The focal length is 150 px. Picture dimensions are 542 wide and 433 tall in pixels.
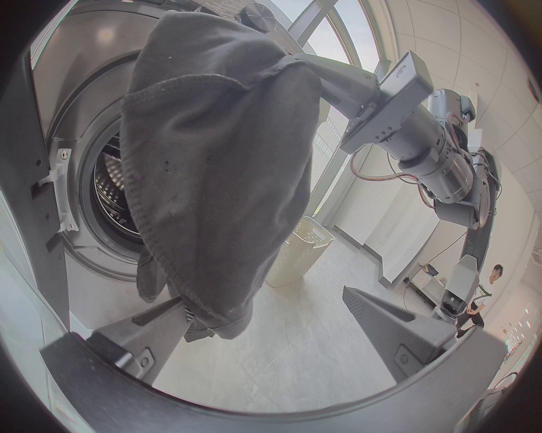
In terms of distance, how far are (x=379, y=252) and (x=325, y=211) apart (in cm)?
129.1

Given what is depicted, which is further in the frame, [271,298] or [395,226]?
[395,226]

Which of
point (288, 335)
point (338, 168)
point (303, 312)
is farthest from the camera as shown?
point (338, 168)

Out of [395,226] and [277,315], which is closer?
[277,315]

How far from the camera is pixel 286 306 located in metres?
0.688

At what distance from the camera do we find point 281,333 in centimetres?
53.7

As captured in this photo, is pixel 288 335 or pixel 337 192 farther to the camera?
pixel 337 192

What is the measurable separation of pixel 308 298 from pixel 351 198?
188.3cm

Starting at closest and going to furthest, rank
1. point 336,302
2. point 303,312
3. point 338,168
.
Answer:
1. point 303,312
2. point 336,302
3. point 338,168

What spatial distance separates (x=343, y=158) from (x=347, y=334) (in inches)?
77.36

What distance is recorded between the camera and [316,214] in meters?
2.216

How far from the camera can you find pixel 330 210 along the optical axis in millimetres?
2099

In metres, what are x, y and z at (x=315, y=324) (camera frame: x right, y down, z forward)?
(0.234, 0.570, 0.646)

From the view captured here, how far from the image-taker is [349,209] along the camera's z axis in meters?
2.195

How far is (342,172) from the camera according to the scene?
6.308 ft

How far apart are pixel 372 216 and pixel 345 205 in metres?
0.460

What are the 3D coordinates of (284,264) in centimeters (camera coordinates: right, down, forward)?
(6.8, 23.4, 69.0)

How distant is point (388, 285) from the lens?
1353 mm

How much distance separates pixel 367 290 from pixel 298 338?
103.7cm

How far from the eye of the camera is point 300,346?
19.96 inches

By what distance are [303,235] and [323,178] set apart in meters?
1.256

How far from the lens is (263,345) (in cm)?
46.1

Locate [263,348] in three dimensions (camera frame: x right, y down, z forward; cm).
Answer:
(-2.9, 51.6, 44.7)
